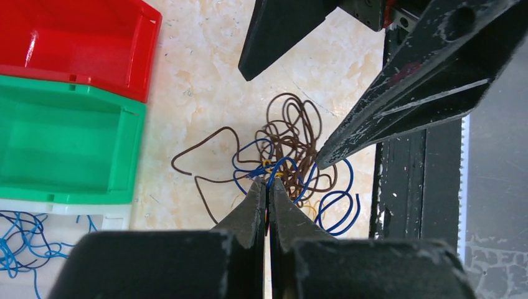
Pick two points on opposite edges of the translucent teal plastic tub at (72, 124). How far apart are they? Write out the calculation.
Real size ≈ 12.0 cm
Opposite edges: (63, 202), (74, 84)
Size in the image = √((74 − 63)² + (202 − 84)²) = 119 px
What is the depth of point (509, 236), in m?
0.371
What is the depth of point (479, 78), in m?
0.109
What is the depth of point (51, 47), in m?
0.353
